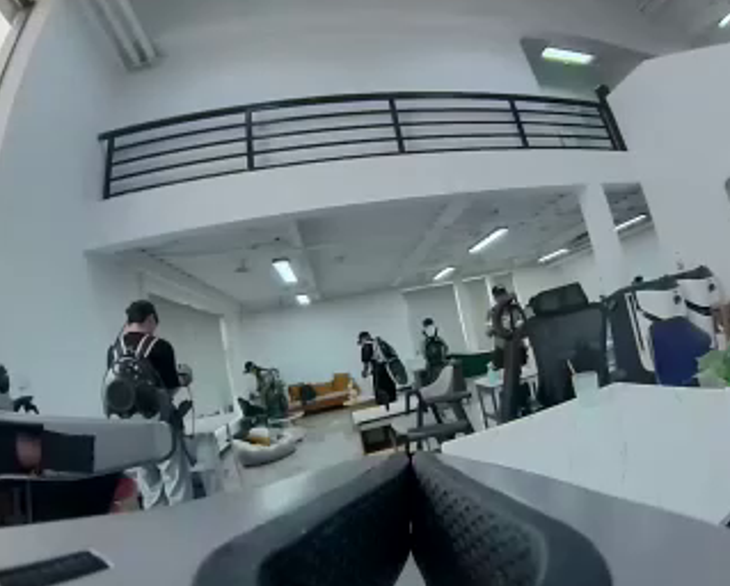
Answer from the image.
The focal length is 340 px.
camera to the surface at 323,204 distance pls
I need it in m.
3.02 m
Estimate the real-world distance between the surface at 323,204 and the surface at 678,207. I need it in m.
3.78 m
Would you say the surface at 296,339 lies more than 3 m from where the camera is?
Yes
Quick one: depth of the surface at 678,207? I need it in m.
2.81 m
